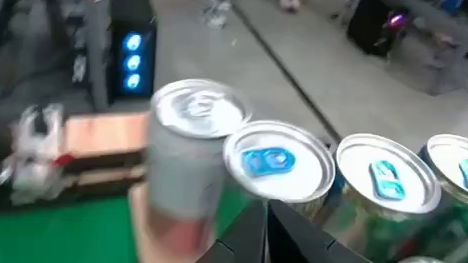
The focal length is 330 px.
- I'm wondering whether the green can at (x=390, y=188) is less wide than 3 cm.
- no
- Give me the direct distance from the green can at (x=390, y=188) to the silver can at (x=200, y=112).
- My estimate is 11.6 cm.
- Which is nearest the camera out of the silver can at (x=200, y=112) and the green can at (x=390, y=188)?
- Closer: the green can
